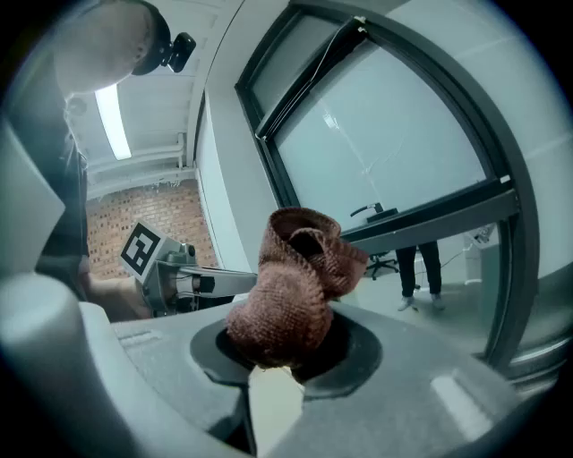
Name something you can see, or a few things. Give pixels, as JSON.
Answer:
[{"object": "brown cloth", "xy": [296, 277]}, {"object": "window glass", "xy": [403, 134]}]

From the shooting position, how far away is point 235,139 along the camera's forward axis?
0.729 m

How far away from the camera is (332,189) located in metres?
0.588

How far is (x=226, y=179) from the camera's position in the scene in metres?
0.655

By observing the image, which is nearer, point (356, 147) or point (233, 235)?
point (356, 147)

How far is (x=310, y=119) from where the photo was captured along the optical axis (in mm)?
578

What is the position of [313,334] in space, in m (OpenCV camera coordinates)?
(0.014, 0.057, 0.062)

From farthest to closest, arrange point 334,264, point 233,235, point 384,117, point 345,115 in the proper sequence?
point 233,235
point 345,115
point 384,117
point 334,264

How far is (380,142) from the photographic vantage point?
15.04 inches

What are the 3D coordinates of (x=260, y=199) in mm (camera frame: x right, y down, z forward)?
(-147, -162, 737)

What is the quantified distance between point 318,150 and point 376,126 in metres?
0.286

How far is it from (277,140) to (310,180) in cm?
38.6

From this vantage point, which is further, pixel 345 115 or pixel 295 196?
pixel 295 196

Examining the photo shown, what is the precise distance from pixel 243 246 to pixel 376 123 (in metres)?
0.763

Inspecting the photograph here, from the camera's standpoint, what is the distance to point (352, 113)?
0.422 m

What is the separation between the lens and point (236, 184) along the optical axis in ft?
2.229

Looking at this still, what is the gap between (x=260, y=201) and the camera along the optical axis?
2.411 ft

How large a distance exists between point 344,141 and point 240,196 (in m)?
0.558
